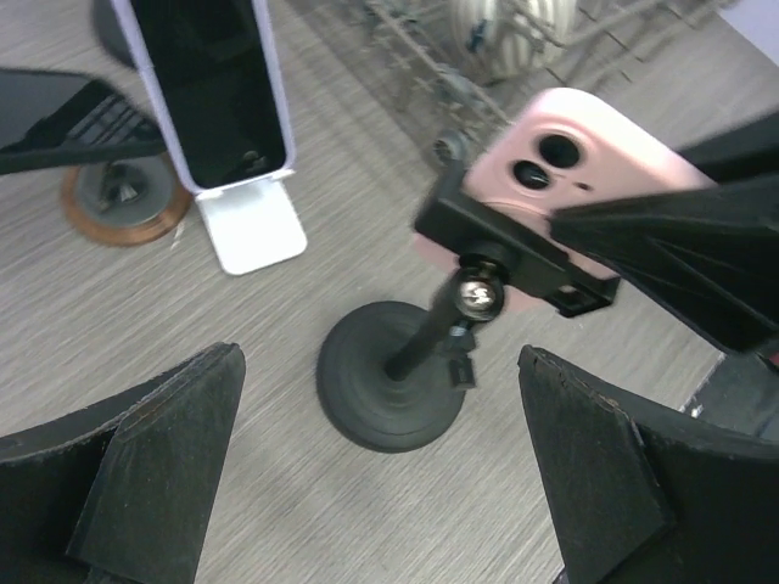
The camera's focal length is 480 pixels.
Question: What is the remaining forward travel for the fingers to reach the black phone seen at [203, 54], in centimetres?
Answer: Roughly 20.3 centimetres.

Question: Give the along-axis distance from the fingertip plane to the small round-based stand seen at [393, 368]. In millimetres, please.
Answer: Approx. 90 millimetres.

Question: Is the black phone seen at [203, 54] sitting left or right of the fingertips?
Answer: My answer: left.

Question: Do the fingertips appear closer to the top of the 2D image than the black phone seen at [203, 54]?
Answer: No.

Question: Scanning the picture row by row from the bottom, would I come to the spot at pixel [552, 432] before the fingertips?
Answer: Yes.

